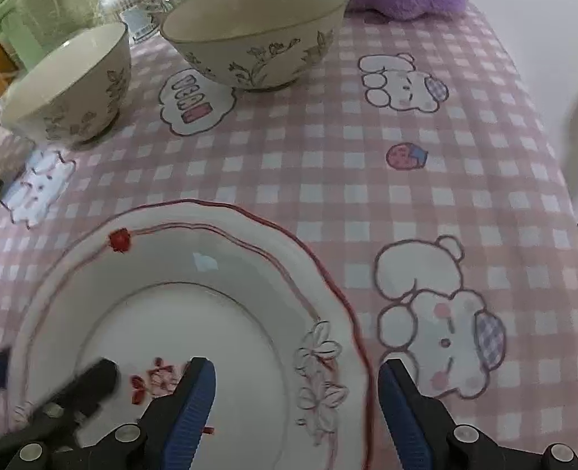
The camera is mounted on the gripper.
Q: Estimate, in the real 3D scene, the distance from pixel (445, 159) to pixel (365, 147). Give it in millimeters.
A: 49 millimeters
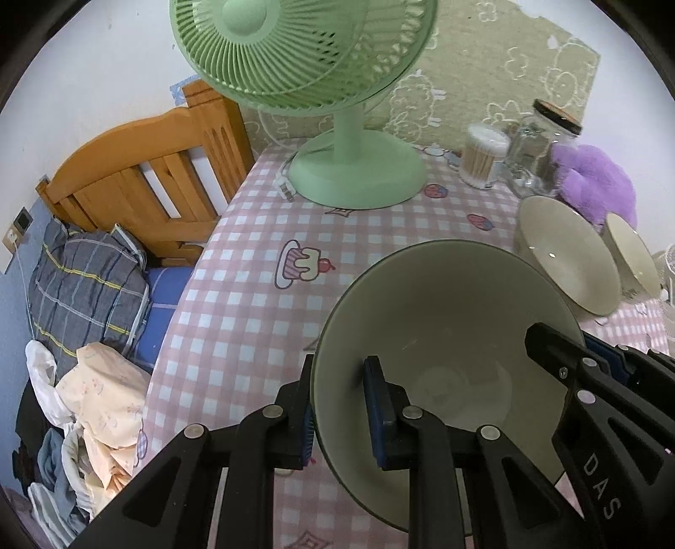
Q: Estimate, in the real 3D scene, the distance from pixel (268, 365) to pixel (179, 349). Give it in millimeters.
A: 88 millimeters
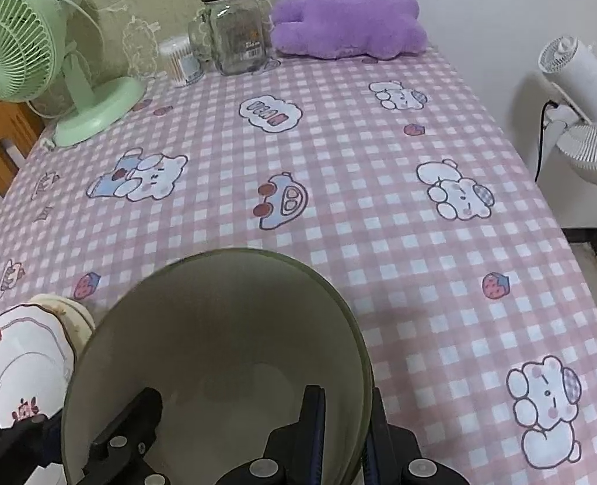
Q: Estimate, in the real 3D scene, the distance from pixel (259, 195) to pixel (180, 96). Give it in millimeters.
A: 277 millimeters
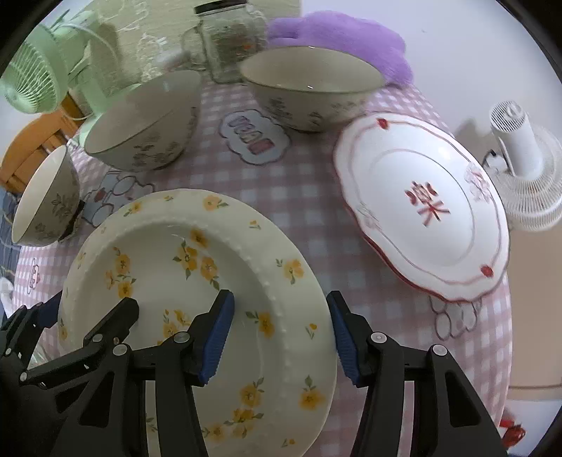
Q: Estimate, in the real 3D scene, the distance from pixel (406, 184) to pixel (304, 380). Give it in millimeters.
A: 169 millimeters
